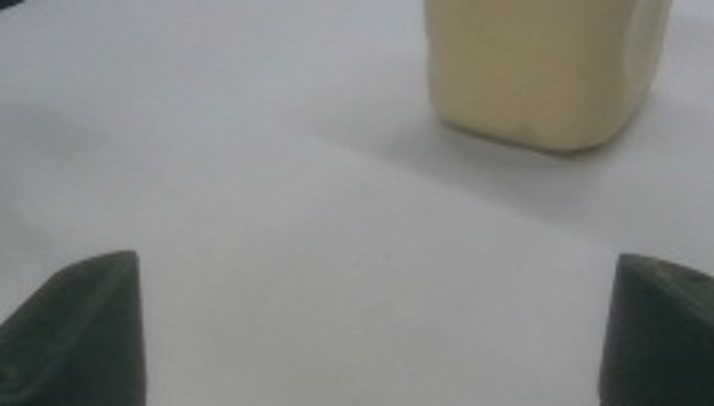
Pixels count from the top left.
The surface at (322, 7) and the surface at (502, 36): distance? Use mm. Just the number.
200
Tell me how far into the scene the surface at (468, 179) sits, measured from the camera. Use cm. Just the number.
29.1
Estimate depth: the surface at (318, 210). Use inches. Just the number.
11.1
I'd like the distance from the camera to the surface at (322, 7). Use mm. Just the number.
445
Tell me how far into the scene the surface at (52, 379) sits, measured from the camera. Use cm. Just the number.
6.7
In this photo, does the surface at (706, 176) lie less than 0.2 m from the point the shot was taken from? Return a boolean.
false
